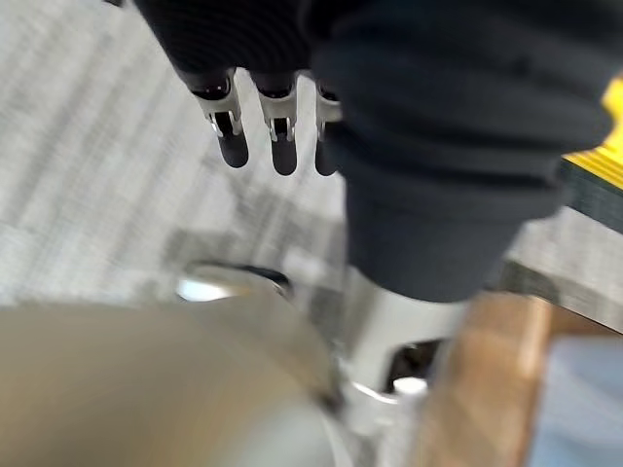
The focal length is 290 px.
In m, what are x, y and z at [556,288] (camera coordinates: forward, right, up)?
(0.654, 0.524, -0.104)

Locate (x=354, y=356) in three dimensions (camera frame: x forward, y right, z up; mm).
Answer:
(92, 11, -36)

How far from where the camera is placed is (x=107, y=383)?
97 mm

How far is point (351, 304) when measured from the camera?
9.0 cm

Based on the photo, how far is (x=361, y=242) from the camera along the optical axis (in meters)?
0.08

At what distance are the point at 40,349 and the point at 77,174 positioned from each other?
23.35 inches

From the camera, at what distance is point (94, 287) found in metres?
0.52

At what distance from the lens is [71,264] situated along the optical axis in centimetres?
51.7

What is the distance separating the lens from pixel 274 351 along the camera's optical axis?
0.15 metres

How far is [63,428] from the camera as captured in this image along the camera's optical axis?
0.264 ft

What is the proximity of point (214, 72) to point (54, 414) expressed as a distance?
108 mm

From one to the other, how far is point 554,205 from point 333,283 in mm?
525

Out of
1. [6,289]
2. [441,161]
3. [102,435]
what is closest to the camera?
[441,161]

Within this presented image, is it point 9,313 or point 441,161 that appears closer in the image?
point 441,161

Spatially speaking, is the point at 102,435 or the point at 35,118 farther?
the point at 35,118

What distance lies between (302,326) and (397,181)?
0.14m

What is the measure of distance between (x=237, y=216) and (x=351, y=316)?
512mm

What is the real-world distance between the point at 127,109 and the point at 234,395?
2.134 feet

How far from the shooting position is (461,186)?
0.06m

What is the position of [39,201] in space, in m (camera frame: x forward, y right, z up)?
(0.526, -0.502, 0.071)

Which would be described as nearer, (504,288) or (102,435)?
(102,435)

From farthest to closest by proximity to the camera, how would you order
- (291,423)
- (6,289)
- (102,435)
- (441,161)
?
1. (6,289)
2. (291,423)
3. (102,435)
4. (441,161)

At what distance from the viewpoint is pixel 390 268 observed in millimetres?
77
